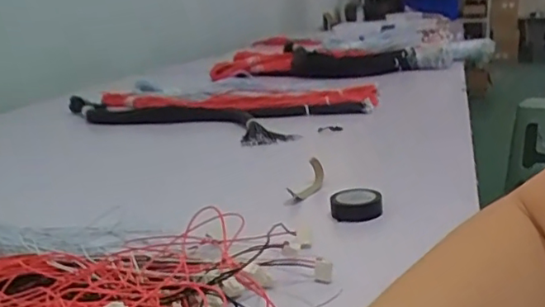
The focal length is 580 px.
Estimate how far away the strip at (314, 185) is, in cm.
75.0
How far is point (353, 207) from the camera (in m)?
0.629
